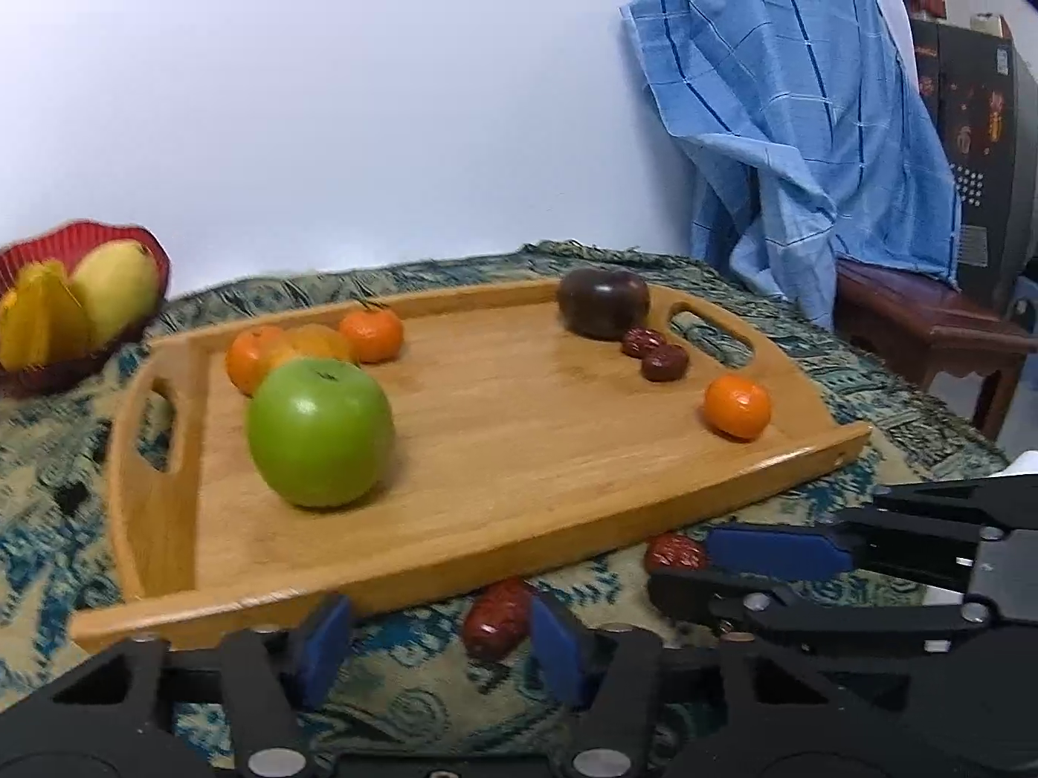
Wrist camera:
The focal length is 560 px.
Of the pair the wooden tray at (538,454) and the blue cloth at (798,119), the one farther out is the blue cloth.
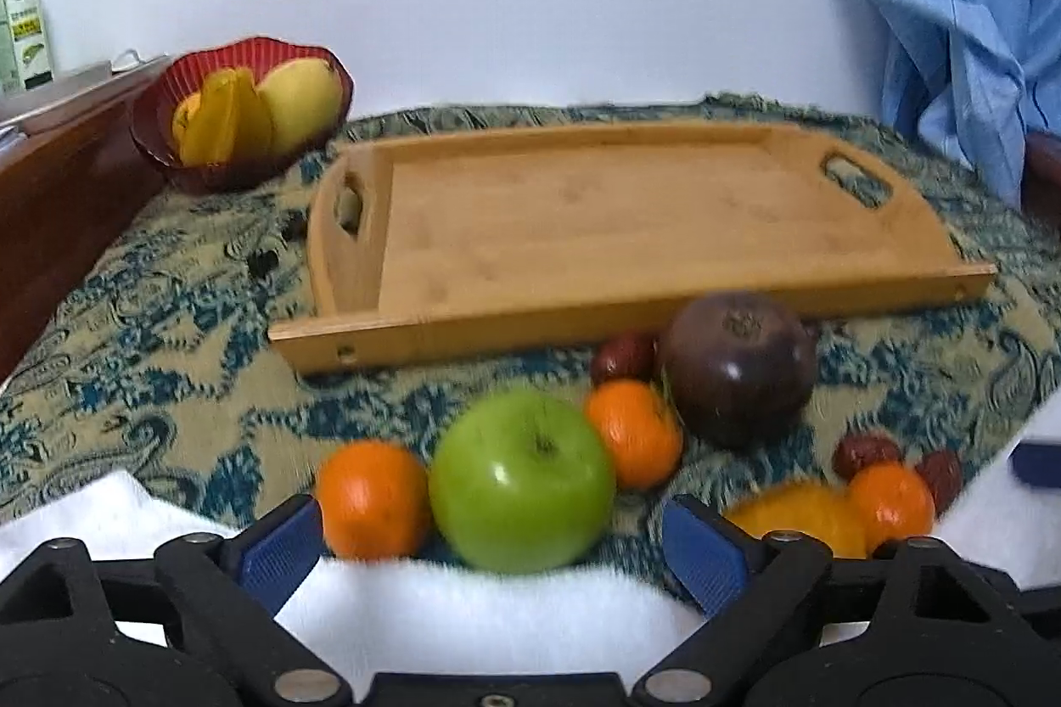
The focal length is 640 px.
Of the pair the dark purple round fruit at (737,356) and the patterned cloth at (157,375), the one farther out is the patterned cloth.
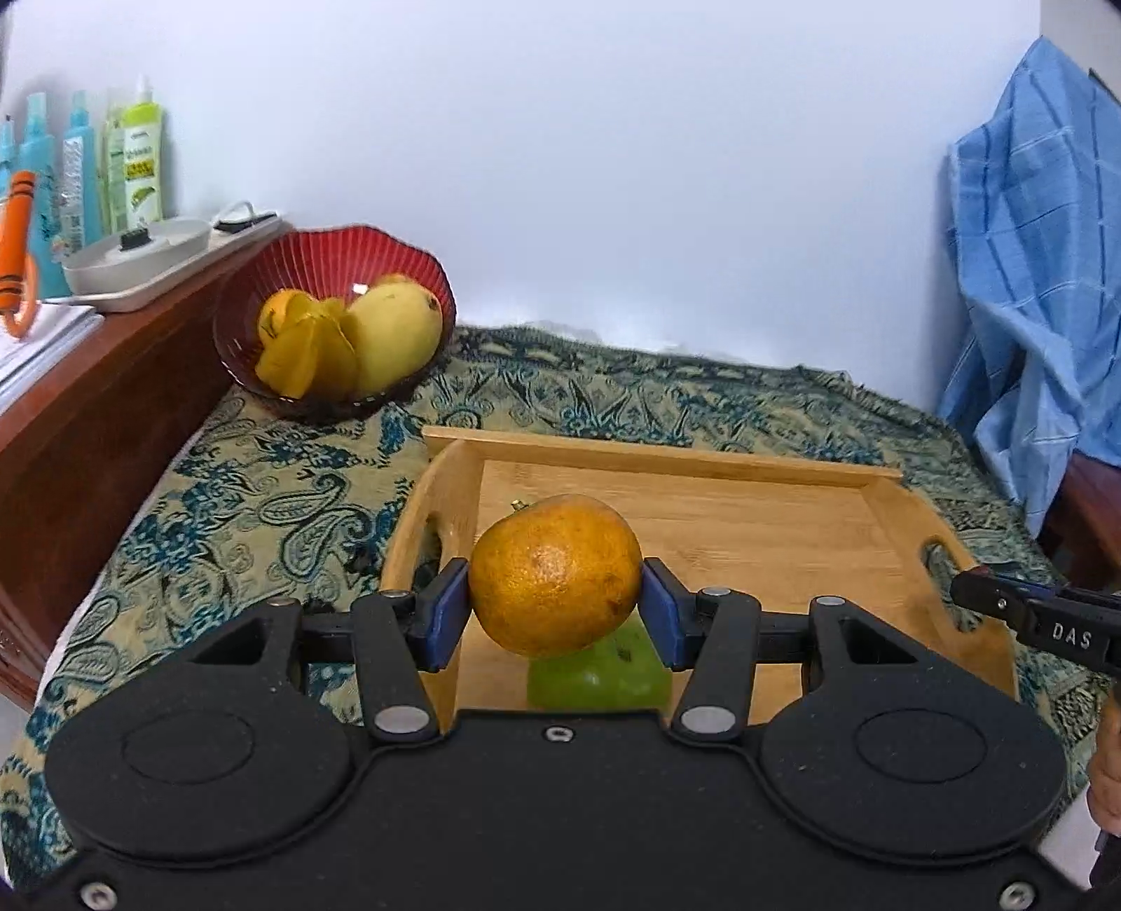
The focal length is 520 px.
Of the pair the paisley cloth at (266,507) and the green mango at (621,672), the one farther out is the paisley cloth.
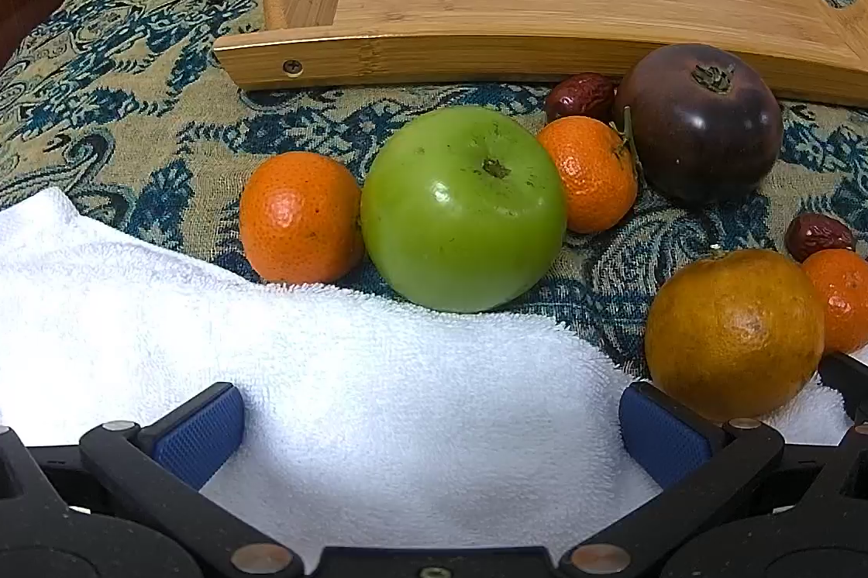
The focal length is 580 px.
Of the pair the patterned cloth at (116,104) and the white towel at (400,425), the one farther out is the patterned cloth.
